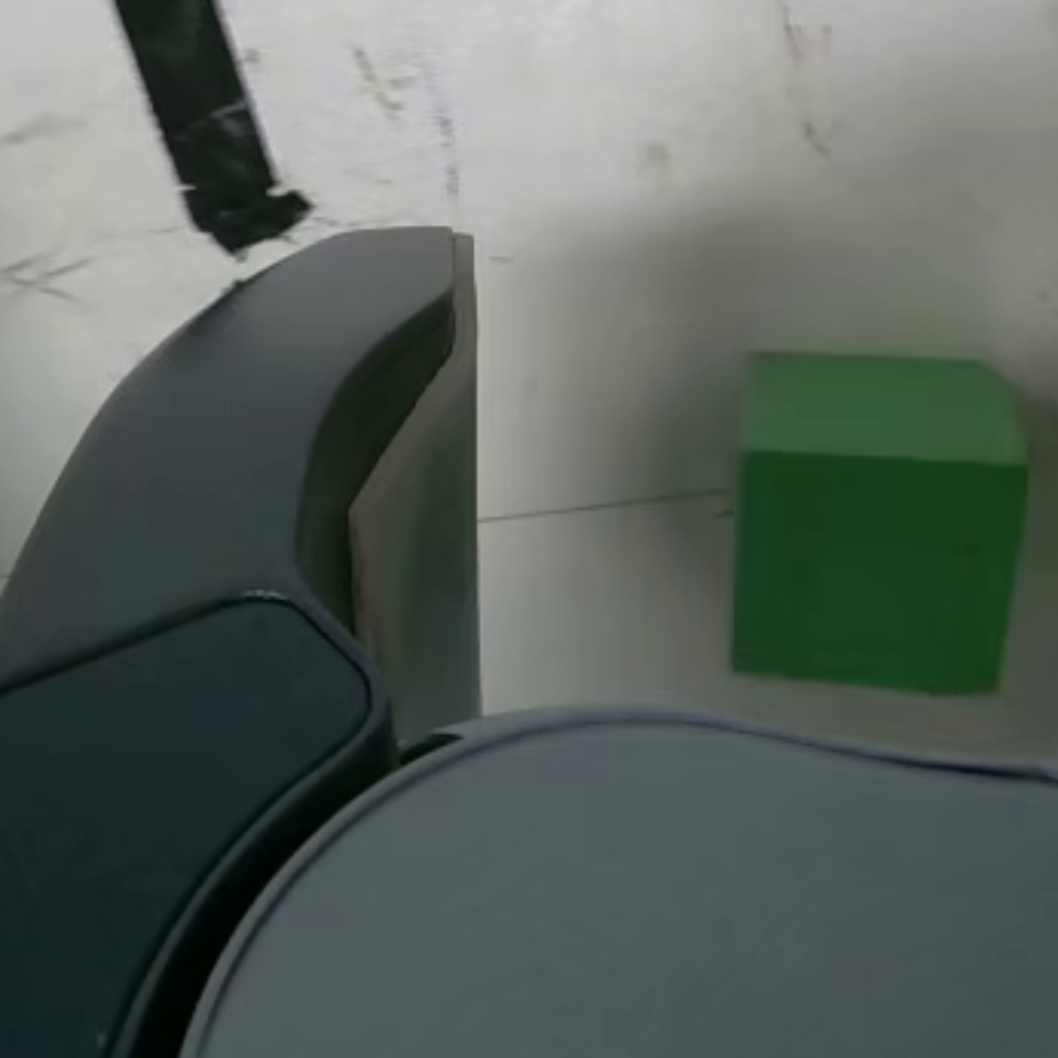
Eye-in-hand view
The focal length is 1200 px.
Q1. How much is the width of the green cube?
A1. 3.9 centimetres

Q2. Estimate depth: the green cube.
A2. 17.0 centimetres

